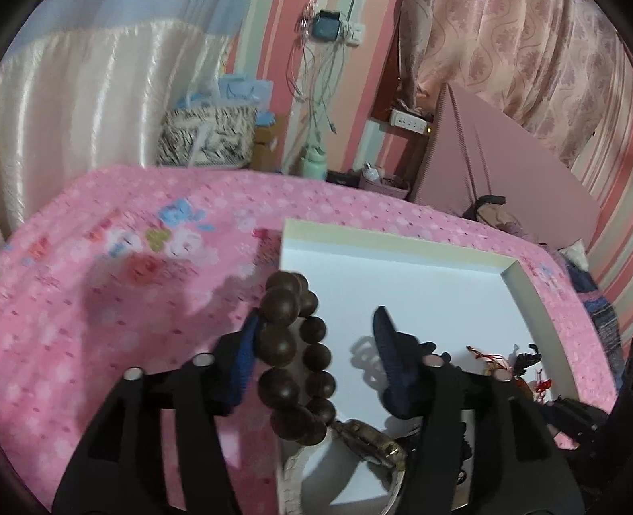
the spot at [246, 60] depth value: 65 centimeters
shallower of the spot at [322, 71] and the spot at [408, 281]: the spot at [408, 281]
the spot at [382, 110] z-depth: 79 centimeters
measured distance the spot at [382, 110] to the spot at [246, 60]: 53 centimeters
the spot at [502, 222]/the spot at [244, 120] closer to camera: the spot at [244, 120]
viewer distance to the spot at [304, 157]: 89 centimeters
